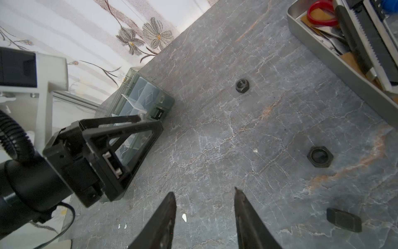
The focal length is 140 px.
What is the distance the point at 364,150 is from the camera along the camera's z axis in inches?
5.61

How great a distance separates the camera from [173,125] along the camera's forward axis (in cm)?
33.6

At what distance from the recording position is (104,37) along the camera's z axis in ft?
1.639

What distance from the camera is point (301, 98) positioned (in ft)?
0.627

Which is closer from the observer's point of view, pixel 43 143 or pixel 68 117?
pixel 43 143

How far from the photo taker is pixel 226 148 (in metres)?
0.235

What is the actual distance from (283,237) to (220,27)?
15.27 inches

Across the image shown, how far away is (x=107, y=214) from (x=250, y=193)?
0.420 meters

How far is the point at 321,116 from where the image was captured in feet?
0.565

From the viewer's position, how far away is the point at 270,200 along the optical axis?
178 millimetres

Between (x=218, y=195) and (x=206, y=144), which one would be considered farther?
(x=206, y=144)

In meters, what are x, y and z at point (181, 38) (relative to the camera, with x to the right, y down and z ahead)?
(-0.072, -0.239, 0.445)

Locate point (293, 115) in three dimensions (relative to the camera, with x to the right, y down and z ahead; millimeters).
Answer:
(121, -5, 192)

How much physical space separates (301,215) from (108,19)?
652mm

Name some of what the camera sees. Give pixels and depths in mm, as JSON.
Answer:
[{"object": "loose nuts", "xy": [320, 157], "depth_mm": 158}]

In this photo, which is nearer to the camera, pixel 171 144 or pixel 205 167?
pixel 205 167

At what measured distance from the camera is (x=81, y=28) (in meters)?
0.473

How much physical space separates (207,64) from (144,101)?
0.187 metres
